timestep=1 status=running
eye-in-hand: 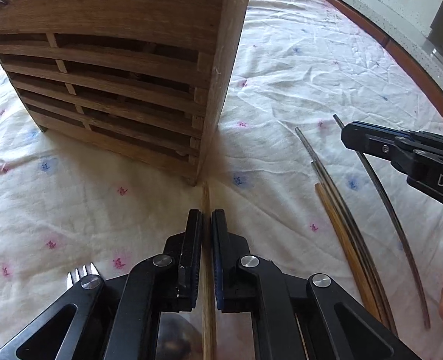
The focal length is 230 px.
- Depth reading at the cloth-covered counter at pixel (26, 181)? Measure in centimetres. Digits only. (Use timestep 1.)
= 12
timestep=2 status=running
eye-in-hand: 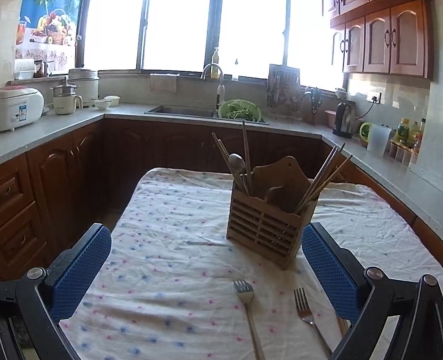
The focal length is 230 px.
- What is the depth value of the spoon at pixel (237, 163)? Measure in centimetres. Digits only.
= 40
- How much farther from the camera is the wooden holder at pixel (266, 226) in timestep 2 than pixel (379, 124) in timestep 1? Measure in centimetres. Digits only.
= 19
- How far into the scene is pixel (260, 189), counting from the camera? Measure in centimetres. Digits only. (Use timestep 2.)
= 46
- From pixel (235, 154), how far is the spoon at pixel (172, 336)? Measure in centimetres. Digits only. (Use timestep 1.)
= 12
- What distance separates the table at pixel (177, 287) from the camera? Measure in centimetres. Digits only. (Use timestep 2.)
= 34
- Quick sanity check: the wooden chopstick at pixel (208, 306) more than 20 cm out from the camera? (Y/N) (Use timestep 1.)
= N
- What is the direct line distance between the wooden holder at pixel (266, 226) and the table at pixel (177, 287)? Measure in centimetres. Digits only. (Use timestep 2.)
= 18
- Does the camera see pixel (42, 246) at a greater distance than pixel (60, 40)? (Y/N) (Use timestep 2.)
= N
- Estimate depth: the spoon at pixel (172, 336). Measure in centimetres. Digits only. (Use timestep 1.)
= 10
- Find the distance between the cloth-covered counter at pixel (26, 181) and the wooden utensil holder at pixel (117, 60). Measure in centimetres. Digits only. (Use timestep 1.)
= 12
